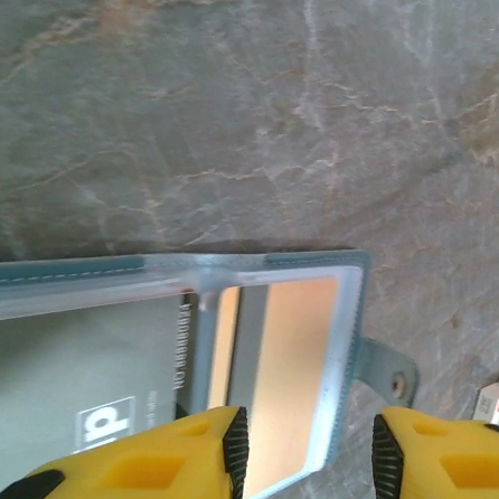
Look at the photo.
[request] Would you say the card holder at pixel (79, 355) is left or right of the gripper?
[reply] Left
[request] Along the line the hand is pointing, how far ahead of the fingertips does the card holder lie in metres?
[reply] 0.017m
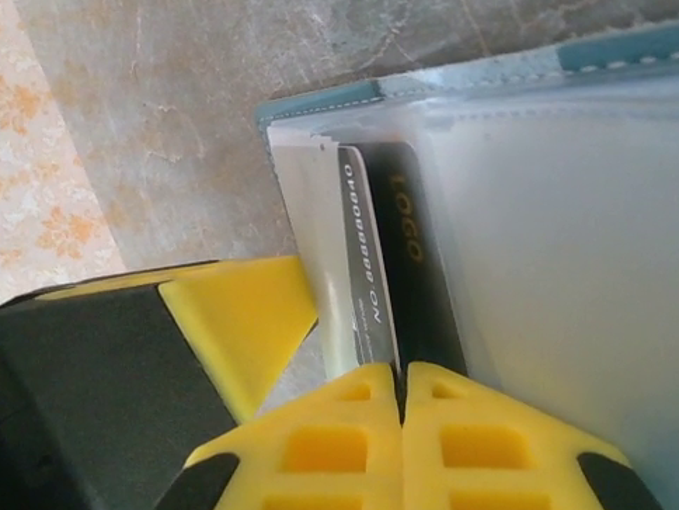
[request] Along the line the hand is pointing, how far ahead of the fingertips does the grey credit card at pixel (373, 321) lie in metres?
[reply] 0.013m
